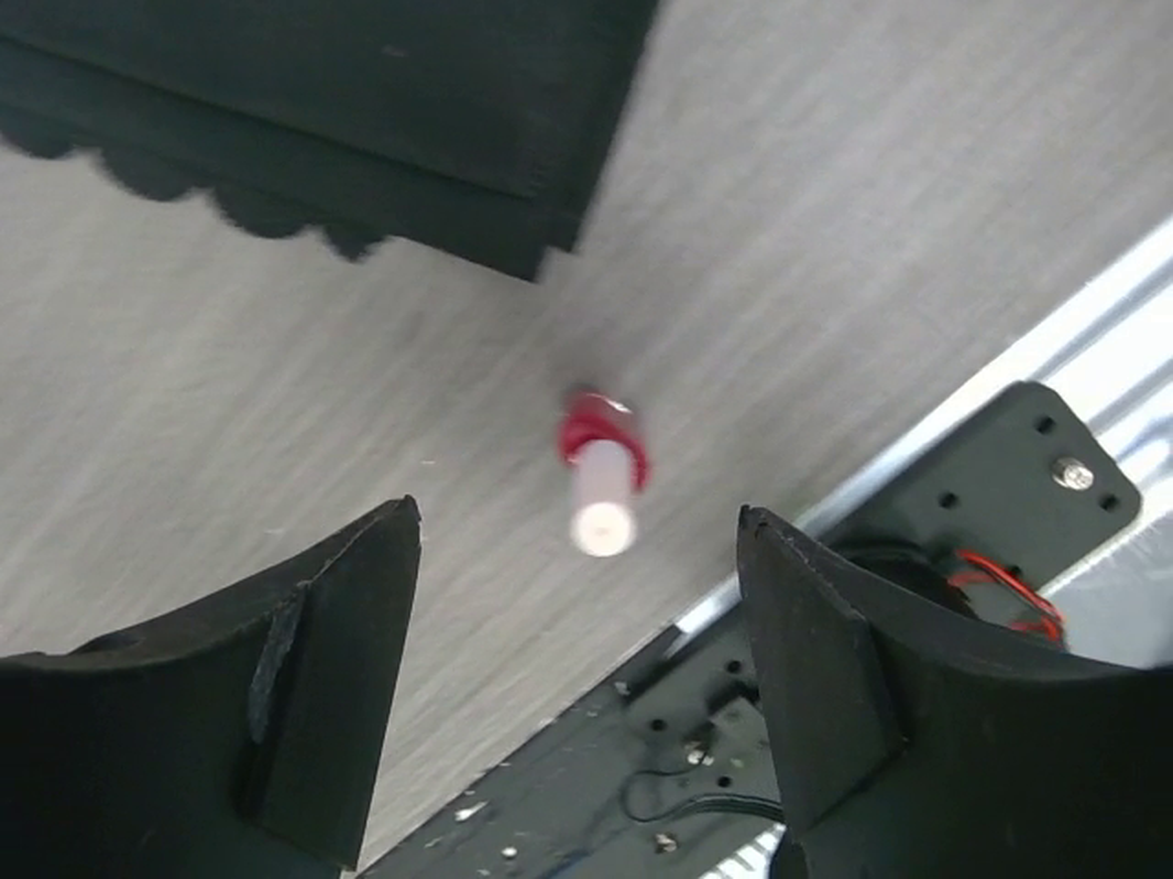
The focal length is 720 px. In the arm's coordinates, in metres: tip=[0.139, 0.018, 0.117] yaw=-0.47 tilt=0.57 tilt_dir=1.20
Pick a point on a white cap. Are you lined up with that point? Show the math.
White cap: at (602, 480)
Going straight down, the gripper lands at: (589, 455)
Offset right in the picture ≈ 0.004 m
Offset up in the picture ≈ -0.004 m
Picture right, in the arm's axes = (cos(yaw), sin(yaw)) = (cos(-0.47), sin(-0.47)) = (0.892, -0.453)
Picture up, in the arm's axes = (-sin(yaw), cos(yaw)) = (0.453, 0.892)
Move = offset right * picture right + offset up * picture up = 0.004 * (0.892, -0.453) + (-0.004) * (0.453, 0.892) = (0.002, -0.005) m
New position = tip + move = (0.139, 0.018) + (0.002, -0.005) = (0.141, 0.013) m
Distance to move = sqrt(0.002^2 + (-0.005)^2) = 0.005 m
Lined up (within 0.02 m)? 0.005 < 0.02, so yes
